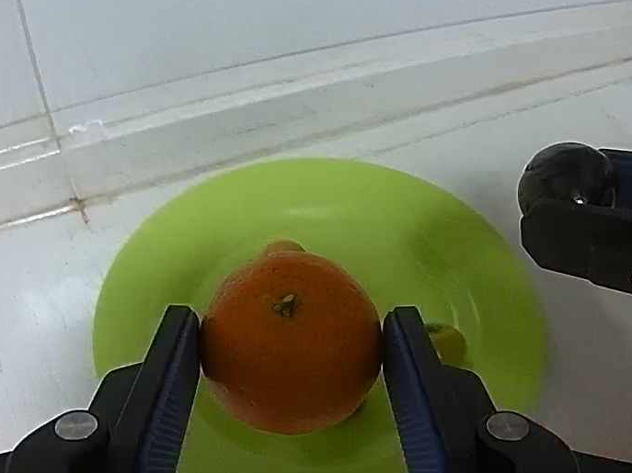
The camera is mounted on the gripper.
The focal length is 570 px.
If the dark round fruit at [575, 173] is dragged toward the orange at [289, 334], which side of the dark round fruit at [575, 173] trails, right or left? Right
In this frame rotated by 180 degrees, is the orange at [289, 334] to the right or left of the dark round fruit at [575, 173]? Right
